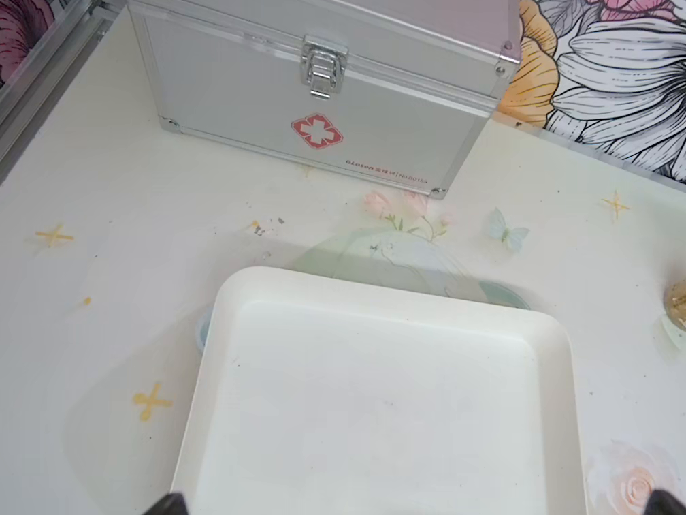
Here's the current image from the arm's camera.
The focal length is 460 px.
The z-distance from the camera to the spot at pixel 405,249 is 40 centimetres.
The estimated distance from the spot at pixel 218,214 to the spot at pixel 685,30 is 44 centimetres.
The depth of the spot at pixel 365,436 is 33 centimetres.
The spot at pixel 22,400 appears at a camera distance of 32 centimetres.
The camera sees the spot at pixel 218,214 at a depth of 39 centimetres.
The straight-line distance between the spot at pixel 89,139 and the spot at pixel 22,400 is 19 centimetres.
The spot at pixel 105,131 appears at a camera distance of 41 centimetres.
